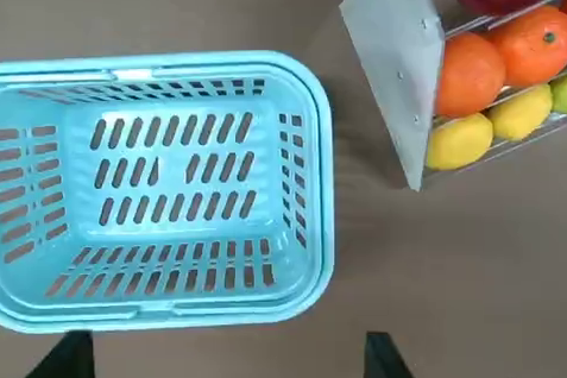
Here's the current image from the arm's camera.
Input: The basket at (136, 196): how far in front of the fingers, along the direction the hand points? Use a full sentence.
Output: Moving straight along its axis, the tool tip reaches the level of the basket at (136, 196) after 411 mm.
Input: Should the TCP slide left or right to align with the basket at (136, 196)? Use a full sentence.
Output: The lateral correction needed for the basket at (136, 196) is to the left.
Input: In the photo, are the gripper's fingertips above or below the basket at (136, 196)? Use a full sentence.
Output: The gripper's fingertips appear below the basket at (136, 196) in the photo.
